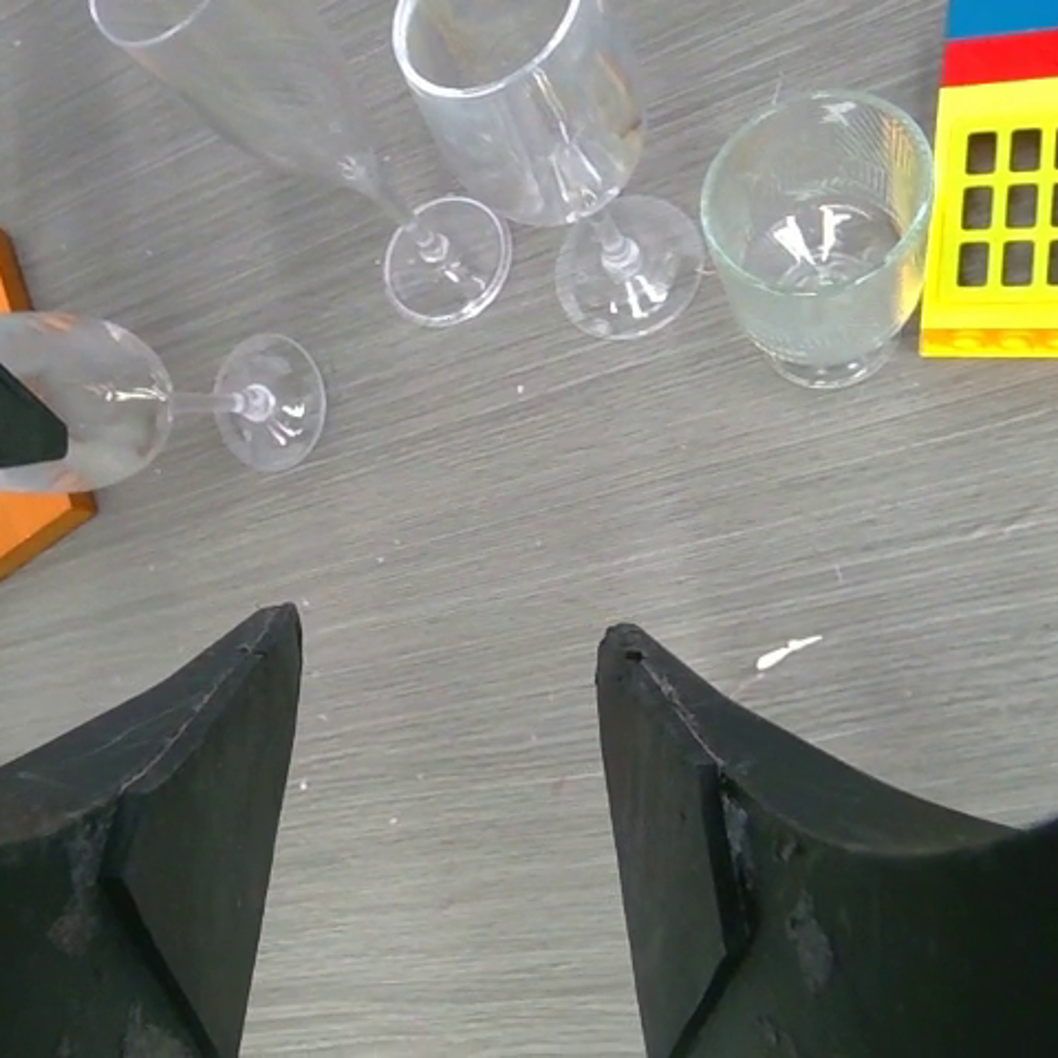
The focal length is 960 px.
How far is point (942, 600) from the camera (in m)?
0.357
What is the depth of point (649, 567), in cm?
40.3
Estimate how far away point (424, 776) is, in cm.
42.7
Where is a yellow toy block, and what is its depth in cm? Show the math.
Position in the image: (1037, 137)
Edges: (1022, 359), (1037, 79)
Size in pixels = √((1037 - 1022)² + (359 - 79)²) = 280 px
Real size ≈ 10.1 cm
Distance from the camera = focal length · real size / size in pixels = 960 · 10.1 / 280 = 34.6 cm
